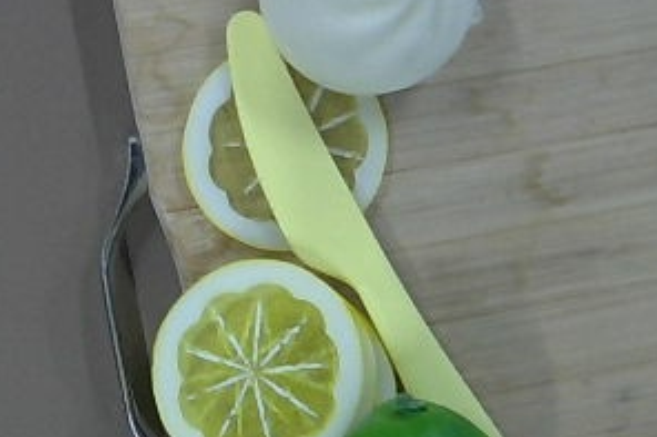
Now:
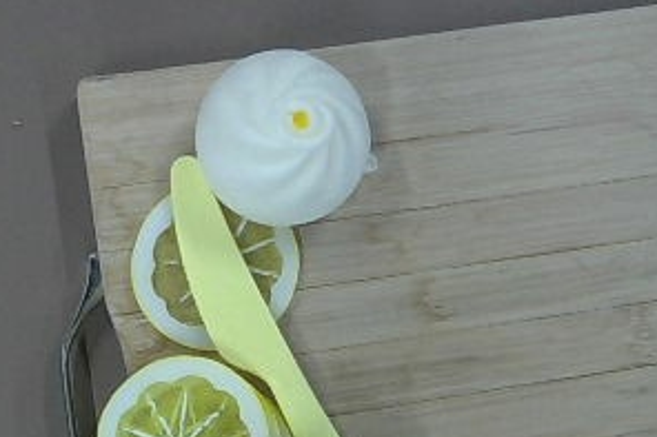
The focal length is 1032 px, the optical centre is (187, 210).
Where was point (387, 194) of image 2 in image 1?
[491, 52]
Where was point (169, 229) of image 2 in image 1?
[228, 103]
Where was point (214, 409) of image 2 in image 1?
[293, 323]
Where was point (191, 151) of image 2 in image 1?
[253, 5]
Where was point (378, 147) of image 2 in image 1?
out of view
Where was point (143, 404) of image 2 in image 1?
[208, 320]
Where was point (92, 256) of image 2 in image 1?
[132, 140]
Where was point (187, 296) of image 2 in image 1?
[253, 185]
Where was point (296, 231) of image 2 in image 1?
[383, 101]
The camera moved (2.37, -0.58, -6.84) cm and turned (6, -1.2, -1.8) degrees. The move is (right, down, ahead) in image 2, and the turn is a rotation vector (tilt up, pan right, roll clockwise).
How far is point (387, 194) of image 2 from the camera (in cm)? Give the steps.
Match in image 1: (491, 52)
Lens distortion: small
Corrected for the turn = (491, 52) rotated by (-6, 1.2, 1.8) degrees = (515, 170)
Shift in x = 515 − 387 = 128 px
Pixels from centre = 515 − 187 = 328 px
Depth = (focal length × move right − pixels from centre × move ahead) ÷ shift = (1032 × 2.37 − 328 × (-6.84)) ÷ 128 = (2445.84 − (-2243.52)) ÷ 128 = 4689.36 ÷ 128 = 36.6 cm
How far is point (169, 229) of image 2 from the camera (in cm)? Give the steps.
Match in image 1: (228, 103)
Lens distortion: small
Corrected for the turn = (228, 103) rotated by (-6, 1.2, 1.8) degrees = (251, 213)
Shift in x = 251 − 169 = 82 px
Pixels from centre = 251 − 187 = 64 px
Depth = (focal length × move right − pixels from centre × move ahead) ÷ shift = (1032 × 2.37 − 64 × (-6.84)) ÷ 82 = (2445.84 − (-437.76)) ÷ 82 = 2883.6 ÷ 82 = 35.2 cm
